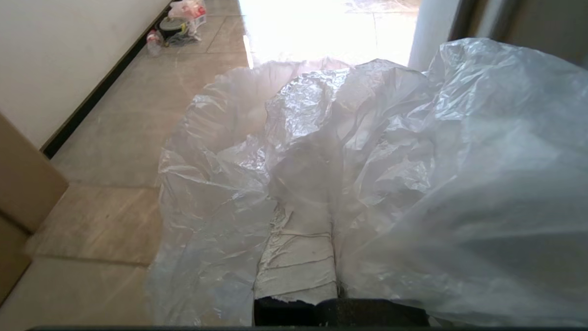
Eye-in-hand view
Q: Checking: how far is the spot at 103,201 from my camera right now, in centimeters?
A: Maybe 98.1 cm.
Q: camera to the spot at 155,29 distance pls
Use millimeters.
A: About 1753 mm.
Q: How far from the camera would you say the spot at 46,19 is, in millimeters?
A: The depth is 1102 mm.
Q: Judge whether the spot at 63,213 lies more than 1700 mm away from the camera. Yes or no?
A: no
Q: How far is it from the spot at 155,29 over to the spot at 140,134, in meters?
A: approx 0.881 m
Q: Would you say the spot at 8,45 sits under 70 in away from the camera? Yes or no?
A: yes
